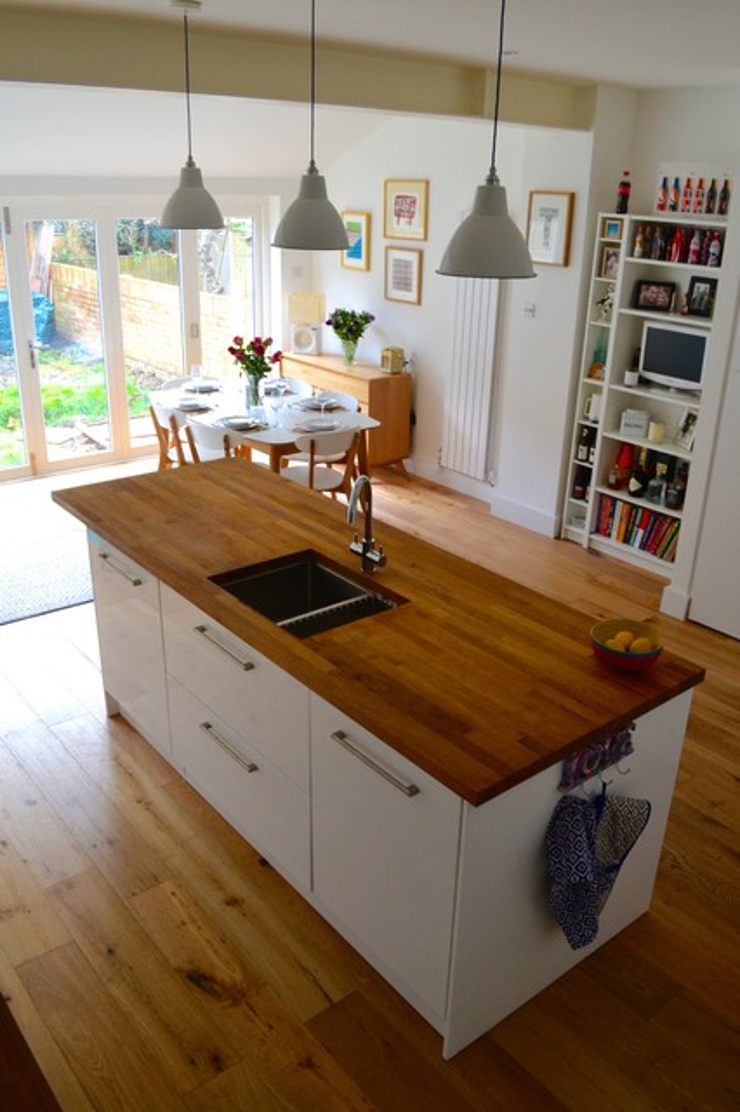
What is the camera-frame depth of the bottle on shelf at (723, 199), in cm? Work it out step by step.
Opposite edges: (726, 178), (722, 215)
Actual span across the view ≈ 18.9 cm
Apparent span = sqrt((726 - 722)^2 + (215 - 178)^2) = 37 px
Focal length ≈ 930 px
Distance = focal length * actual span / apparent span = 930 * 18.9 / 37 = 475.1 cm
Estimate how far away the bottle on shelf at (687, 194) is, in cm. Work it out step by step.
Opposite edges: (689, 175), (685, 213)
Actual span across the view ≈ 19.8 cm
Apparent span = sqrt((689 - 685)^2 + (213 - 175)^2) = 38 px
Distance = focal length * actual span / apparent span = 930 * 19.8 / 38 = 484.6 cm
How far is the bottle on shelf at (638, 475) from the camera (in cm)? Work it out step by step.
Opposite edges: (645, 448), (634, 497)
Actual span across the view ≈ 29.3 cm
Apparent span = sqrt((645 - 634)^2 + (497 - 448)^2) = 50 px
Distance = focal length * actual span / apparent span = 930 * 29.3 / 50 = 545.0 cm
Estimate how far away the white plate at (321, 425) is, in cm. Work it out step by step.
Opposite edges: (298, 427), (338, 425)
Actual span across the view ≈ 23.6 cm
Apparent span = sqrt((338 - 298)^2 + (427 - 425)^2) = 40 px
Distance = focal length * actual span / apparent span = 930 * 23.6 / 40 = 548.7 cm
